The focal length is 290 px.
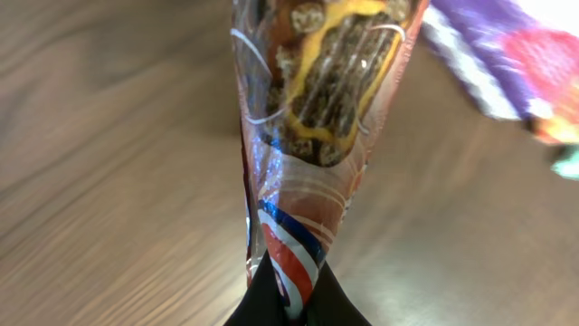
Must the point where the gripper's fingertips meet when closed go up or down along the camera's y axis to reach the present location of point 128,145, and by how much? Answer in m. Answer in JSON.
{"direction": "up", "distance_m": 0.048}

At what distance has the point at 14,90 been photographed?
221 millimetres

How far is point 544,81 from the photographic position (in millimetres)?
199

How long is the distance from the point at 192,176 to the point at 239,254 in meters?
0.08

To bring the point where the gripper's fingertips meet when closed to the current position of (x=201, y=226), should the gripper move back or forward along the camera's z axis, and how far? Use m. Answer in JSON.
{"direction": "forward", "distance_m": 0.147}

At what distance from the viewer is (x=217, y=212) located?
0.793 ft

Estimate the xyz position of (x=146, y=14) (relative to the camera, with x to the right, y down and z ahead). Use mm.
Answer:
(-109, -114, 225)

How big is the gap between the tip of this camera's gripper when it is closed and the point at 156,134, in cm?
18.1

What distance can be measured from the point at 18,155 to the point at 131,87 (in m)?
0.10

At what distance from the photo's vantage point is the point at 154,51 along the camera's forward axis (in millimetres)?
228

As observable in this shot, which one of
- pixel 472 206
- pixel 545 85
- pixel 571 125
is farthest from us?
pixel 472 206

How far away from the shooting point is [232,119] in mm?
237

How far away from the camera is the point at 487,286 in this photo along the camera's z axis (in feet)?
0.88

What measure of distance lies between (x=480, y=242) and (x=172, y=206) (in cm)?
27.3

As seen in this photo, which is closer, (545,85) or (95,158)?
(545,85)

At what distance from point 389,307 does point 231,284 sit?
14.2cm

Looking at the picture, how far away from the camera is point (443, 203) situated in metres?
0.26

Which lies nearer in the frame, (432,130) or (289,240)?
(289,240)

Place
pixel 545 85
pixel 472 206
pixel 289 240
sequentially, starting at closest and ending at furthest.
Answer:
pixel 289 240 < pixel 545 85 < pixel 472 206

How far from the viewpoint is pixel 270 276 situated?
0.07 metres

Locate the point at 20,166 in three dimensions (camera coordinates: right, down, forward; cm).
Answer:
(-20.7, 0.3, 22.5)

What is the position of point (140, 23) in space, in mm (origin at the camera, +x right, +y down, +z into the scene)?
(-113, -107, 226)

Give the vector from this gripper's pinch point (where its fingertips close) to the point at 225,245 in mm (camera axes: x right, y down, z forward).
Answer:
(-51, 35, 149)

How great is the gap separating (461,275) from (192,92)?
0.936 ft

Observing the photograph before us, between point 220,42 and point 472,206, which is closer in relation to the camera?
point 220,42

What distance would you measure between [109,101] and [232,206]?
12.6 centimetres

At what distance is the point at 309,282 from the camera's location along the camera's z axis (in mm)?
64
